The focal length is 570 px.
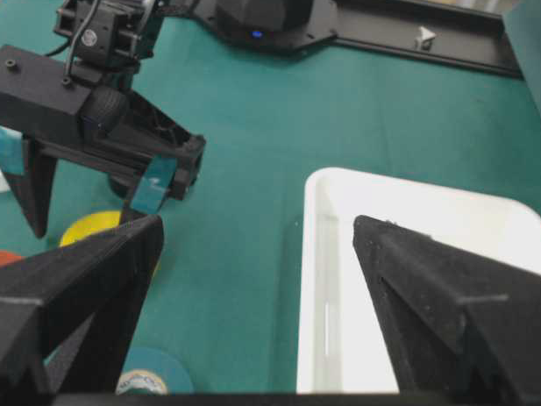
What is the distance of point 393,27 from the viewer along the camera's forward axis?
0.83 m

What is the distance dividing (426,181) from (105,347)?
509mm

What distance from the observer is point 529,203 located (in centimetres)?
59.4

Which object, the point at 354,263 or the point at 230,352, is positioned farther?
the point at 354,263

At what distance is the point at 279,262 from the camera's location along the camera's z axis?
47.4cm

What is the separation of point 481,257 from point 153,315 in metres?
0.34

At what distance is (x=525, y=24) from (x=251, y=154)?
0.50m

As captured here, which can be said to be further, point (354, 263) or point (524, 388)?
point (354, 263)

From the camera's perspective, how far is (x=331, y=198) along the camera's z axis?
0.51 meters

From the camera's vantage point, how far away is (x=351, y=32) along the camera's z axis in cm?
79.2

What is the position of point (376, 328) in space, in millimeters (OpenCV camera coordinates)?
(83, 98, 443)

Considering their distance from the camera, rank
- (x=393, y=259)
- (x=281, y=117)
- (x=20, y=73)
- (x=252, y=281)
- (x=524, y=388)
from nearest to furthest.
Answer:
(x=524, y=388)
(x=393, y=259)
(x=20, y=73)
(x=252, y=281)
(x=281, y=117)

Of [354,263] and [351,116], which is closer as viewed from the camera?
[354,263]

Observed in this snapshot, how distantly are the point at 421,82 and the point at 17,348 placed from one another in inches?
28.02

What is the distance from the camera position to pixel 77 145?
13.90 inches

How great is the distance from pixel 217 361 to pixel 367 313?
5.07 inches

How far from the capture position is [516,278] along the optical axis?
9.7 centimetres

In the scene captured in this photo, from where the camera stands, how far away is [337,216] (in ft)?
1.71

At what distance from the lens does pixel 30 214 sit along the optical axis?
1.318ft

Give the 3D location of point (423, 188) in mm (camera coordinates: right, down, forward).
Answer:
(137, -13, 511)

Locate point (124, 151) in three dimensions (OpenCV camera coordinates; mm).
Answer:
(-94, -33, 369)

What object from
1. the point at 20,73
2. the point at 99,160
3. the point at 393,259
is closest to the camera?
the point at 393,259

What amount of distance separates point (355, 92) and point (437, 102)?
0.10 m
